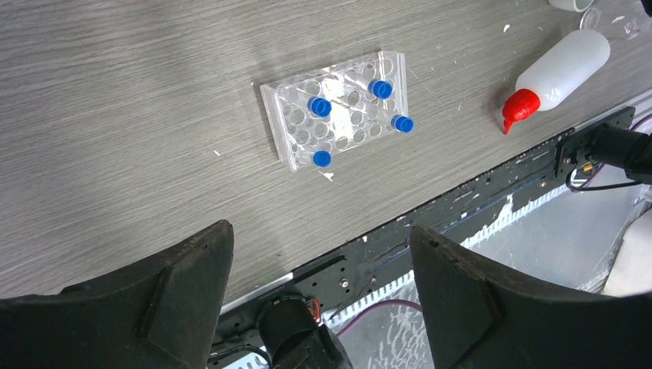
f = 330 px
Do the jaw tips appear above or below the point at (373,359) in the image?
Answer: above
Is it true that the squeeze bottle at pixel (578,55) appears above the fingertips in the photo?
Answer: yes
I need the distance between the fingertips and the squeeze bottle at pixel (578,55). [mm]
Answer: 439
